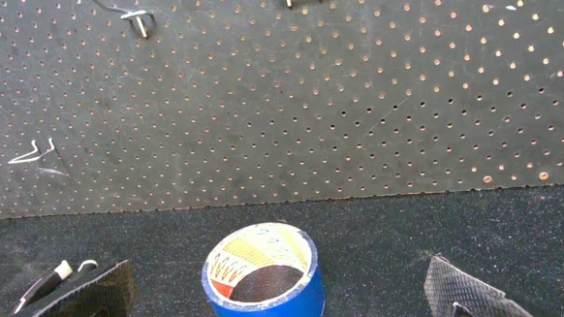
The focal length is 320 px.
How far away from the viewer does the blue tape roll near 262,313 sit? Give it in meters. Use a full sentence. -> The depth of the blue tape roll near 262,313 is 0.206 meters.
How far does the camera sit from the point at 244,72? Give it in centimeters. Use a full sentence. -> From the lens, the point at 244,72 is about 32.9 centimeters away.
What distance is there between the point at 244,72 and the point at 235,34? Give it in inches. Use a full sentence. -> The real-world distance between the point at 244,72 and the point at 235,34 is approximately 1.5 inches.
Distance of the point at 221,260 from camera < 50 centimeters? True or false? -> True
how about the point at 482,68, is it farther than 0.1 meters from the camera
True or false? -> True
